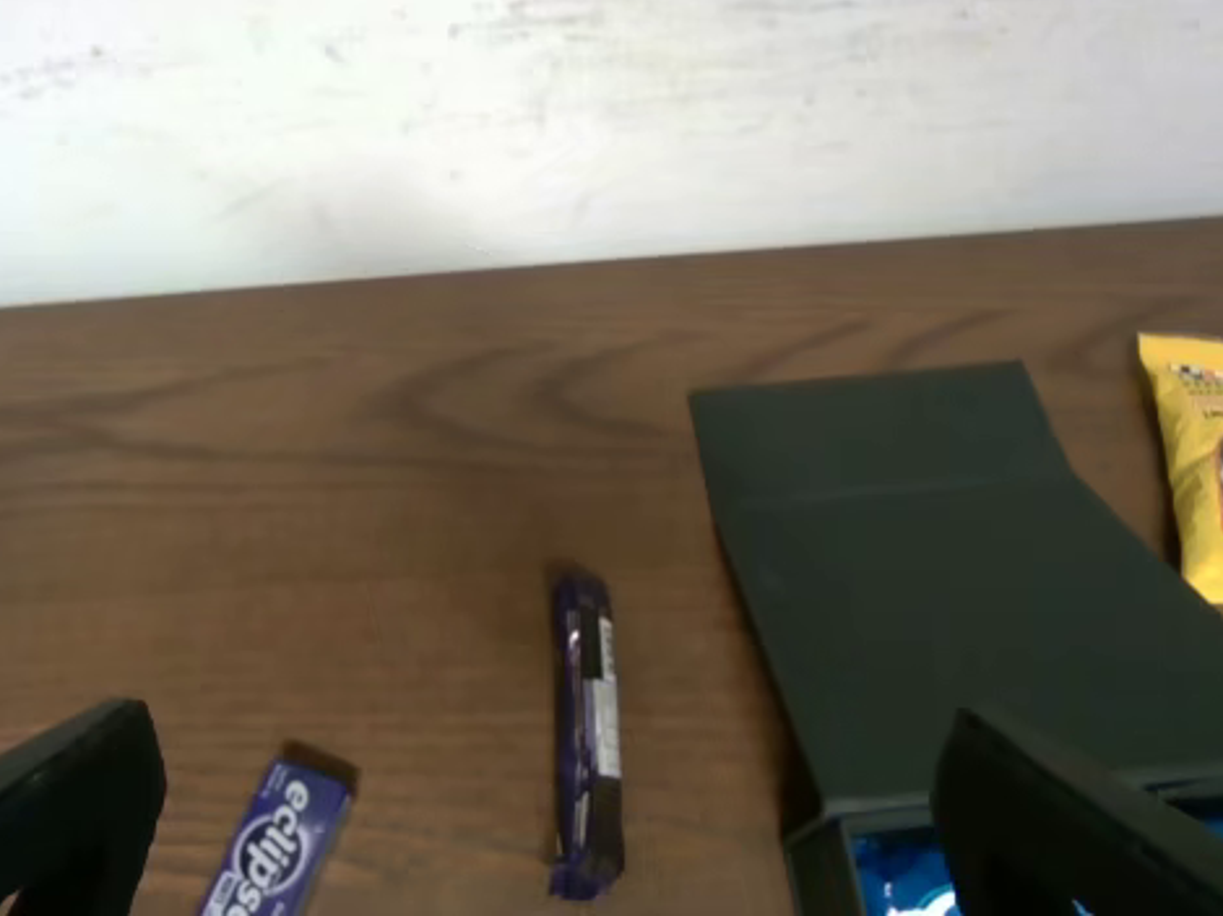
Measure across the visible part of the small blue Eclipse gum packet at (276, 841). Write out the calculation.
Real span ≈ 3.9 cm
Edges: (240, 824), (322, 863)
Span in pixels = √((322 − 240)² + (863 − 824)²) = 91 px
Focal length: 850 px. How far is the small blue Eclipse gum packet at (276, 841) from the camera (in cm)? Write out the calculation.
Distance from the camera = focal length × real span ÷ span in pixels = 850 × 3.9 ÷ 91 = 36.4 cm
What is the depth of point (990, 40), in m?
0.47
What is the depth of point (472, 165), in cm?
51.4
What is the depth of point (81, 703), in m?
0.41
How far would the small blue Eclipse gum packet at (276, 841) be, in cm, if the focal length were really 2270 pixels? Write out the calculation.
Distance from the camera = focal length × real span ÷ span in pixels = 2270 × 3.9 ÷ 91 = 97.3 cm
